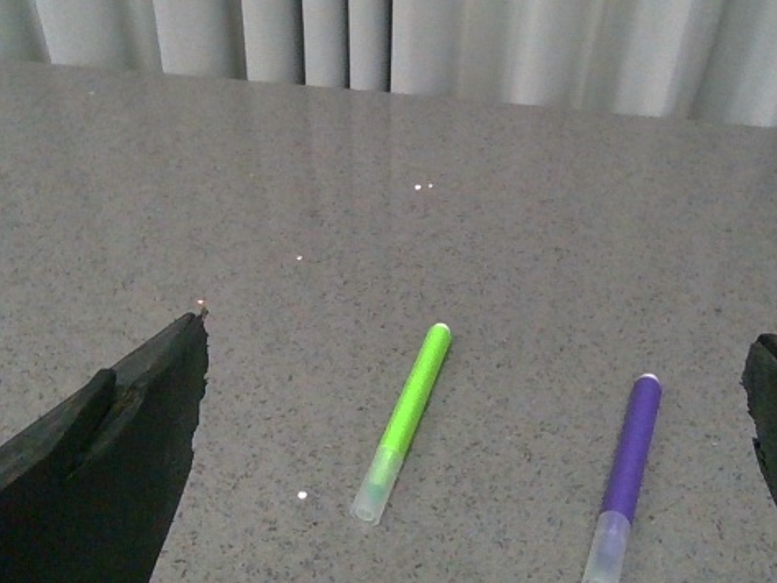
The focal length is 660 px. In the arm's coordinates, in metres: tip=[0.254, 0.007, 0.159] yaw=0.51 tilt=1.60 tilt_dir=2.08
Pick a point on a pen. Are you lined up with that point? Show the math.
Pen: pixel (370, 501)
Spot straight below the gripper: below the image
Gap right in the image ≈ -0.025 m
Gap up in the image ≈ 0.131 m
Image right, in the arm's axes = (cos(yaw), sin(yaw)) = (cos(0.51), sin(0.51)) = (0.873, 0.488)
Image up, in the arm's axes = (-sin(yaw), cos(yaw)) = (-0.488, 0.873)
Move = gap right * image right + gap up * image up = -0.025 * (0.873, 0.488) + 0.131 * (-0.488, 0.873) = (-0.086, 0.102) m
Goal = tip + move = (0.254, 0.007) + (-0.086, 0.102) = (0.168, 0.109) m
Length of the move = sqrt((-0.086)^2 + 0.102^2) = 0.133 m
Lined up (within 0.02 m)? 0.133 >= 0.02, so no
